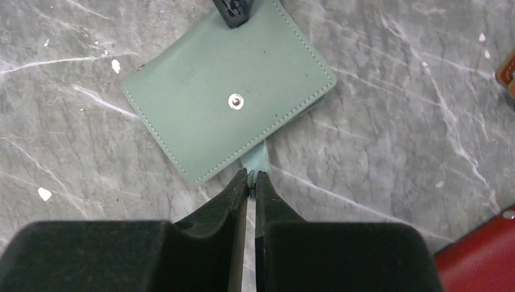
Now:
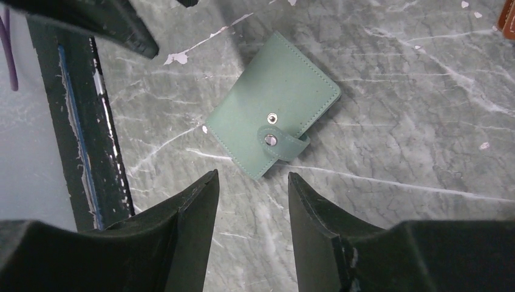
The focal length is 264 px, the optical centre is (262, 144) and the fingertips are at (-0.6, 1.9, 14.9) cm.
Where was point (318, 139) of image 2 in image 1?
[284, 131]
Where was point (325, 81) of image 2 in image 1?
[319, 64]
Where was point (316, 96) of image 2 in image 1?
[303, 81]
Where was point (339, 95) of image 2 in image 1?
[332, 87]
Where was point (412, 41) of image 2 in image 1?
[423, 55]
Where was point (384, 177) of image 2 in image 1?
[342, 193]
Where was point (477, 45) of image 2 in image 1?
[473, 86]
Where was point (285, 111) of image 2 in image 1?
[257, 95]
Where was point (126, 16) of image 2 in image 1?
out of view
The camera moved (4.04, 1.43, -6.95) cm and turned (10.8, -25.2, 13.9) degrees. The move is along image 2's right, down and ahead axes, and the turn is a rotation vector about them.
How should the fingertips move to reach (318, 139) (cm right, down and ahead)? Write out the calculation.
Match in image 1: (284, 131)
Lens distortion: small
Corrected for the turn = (284, 131) rotated by (-10.8, 25.2, -13.9) degrees = (416, 162)
Shift in x = 416 - 318 = 98 px
Pixels from centre = 416 - 262 = 154 px
Depth = (focal length * move right - pixels from centre * move ahead) / shift = (264 * 4.04 - 154 * (-6.95)) / 98 = (1066.56 - (-1070.3)) / 98 = 2136.86 / 98 = 21.8 cm
Right of the camera = (x - centre x) * depth / focal length = (318 - 262) * 21.8 / 264 = 4.6 cm
Down from the camera = (y - centre y) * depth / focal length = (139 - 144) * 21.8 / 264 = -0.4 cm
From the fingertips = (right, down, depth) - fingertips = (4.6, -0.4, 21.8) - (-0.6, 1.9, 14.9) = (5.2, -2.3, 6.9) cm
Between the fingers? no
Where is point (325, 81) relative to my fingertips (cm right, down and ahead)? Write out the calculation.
Match in image 1: (319, 64)
Lens distortion: small
Corrected for the turn = (319, 64) rotated by (-10.8, 25.2, -13.9) degrees = (435, 77)
Shift in x = 435 - 325 = 110 px
Pixels from centre = 435 - 262 = 173 px
Depth = (focal length * move right - pixels from centre * move ahead) / shift = (264 * 4.04 - 173 * (-6.95)) / 110 = (1066.56 - (-1202.35)) / 110 = 2268.91 / 110 = 20.6 cm
Right of the camera = (x - centre x) * depth / focal length = (325 - 262) * 20.6 / 264 = 4.9 cm
Down from the camera = (y - centre y) * depth / focal length = (81 - 144) * 20.6 / 264 = -4.9 cm
From the fingertips = (right, down, depth) - fingertips = (4.9, -4.9, 20.6) - (-0.6, 1.9, 14.9) = (5.5, -6.8, 5.7) cm
Between the fingers? no
